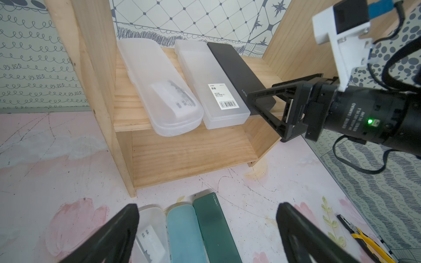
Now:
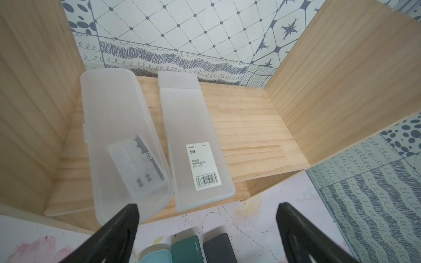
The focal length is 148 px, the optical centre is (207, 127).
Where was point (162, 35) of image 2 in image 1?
[171, 18]
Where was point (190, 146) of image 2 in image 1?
[211, 85]
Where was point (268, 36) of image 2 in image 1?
[261, 15]
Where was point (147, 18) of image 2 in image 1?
[158, 2]
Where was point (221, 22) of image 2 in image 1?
[220, 3]
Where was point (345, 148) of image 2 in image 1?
hidden
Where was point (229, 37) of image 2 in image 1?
[227, 18]
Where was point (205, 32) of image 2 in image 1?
[207, 14]
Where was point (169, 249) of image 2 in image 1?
[191, 204]
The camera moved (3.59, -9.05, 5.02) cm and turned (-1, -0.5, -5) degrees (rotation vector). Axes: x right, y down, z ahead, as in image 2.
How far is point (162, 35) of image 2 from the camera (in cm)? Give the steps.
Same point in image 1: (171, 18)
Lens distortion: small, but non-square pixels can throw off triangulation
Estimated depth ≈ 35.7 cm
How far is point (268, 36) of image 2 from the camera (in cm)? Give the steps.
Same point in image 1: (261, 15)
Lens distortion: small, but non-square pixels can throw off triangulation
Estimated depth ≈ 42.4 cm
